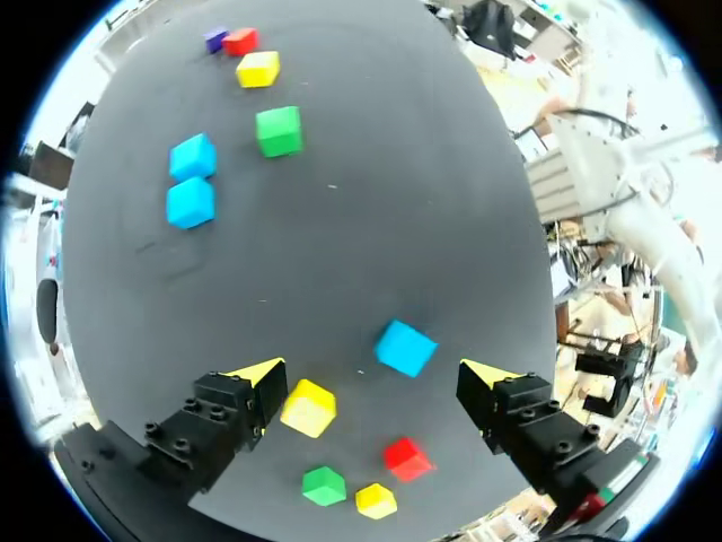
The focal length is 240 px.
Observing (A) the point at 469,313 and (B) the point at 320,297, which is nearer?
(B) the point at 320,297

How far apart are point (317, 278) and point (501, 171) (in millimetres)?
216

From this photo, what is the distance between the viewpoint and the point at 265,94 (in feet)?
0.56

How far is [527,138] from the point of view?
72.2 centimetres

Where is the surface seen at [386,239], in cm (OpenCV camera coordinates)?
(1.1, -2.8, 18.7)

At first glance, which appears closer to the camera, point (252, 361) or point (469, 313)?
point (252, 361)

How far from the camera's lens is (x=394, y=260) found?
188 mm

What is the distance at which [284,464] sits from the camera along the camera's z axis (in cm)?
16.7

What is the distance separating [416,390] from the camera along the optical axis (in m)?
0.19

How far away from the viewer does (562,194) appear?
0.38 meters

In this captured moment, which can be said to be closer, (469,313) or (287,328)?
(287,328)

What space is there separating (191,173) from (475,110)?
30.1 centimetres

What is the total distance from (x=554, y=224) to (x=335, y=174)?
1.02 meters

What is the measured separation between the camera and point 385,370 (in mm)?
185

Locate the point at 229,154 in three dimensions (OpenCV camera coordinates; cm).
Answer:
(-12.8, -10.9, 16.5)

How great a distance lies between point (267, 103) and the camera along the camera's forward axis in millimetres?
170

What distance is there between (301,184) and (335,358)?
14.2 centimetres

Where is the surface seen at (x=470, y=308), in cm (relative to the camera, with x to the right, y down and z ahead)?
(8.9, 3.0, 19.9)

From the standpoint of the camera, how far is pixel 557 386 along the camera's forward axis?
1.09 metres

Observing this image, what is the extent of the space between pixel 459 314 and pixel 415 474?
6.21 inches

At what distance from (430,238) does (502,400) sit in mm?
149
